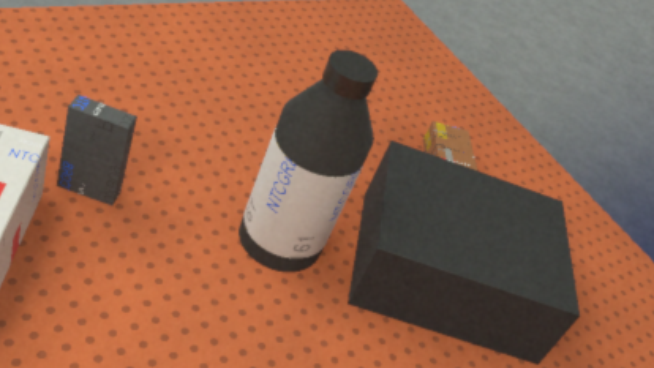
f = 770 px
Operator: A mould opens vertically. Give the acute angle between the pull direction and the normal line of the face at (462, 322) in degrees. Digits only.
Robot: 90
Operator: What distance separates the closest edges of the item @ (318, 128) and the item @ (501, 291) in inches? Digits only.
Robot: 1.0
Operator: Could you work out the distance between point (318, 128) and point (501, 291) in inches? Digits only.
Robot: 6.3
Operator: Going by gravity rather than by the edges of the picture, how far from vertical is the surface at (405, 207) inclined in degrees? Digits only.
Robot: 90
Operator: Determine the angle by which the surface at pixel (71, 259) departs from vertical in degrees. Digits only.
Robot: 90
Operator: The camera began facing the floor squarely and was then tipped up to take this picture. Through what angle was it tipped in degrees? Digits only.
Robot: 50
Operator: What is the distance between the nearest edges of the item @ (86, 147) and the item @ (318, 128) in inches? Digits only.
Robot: 3.2
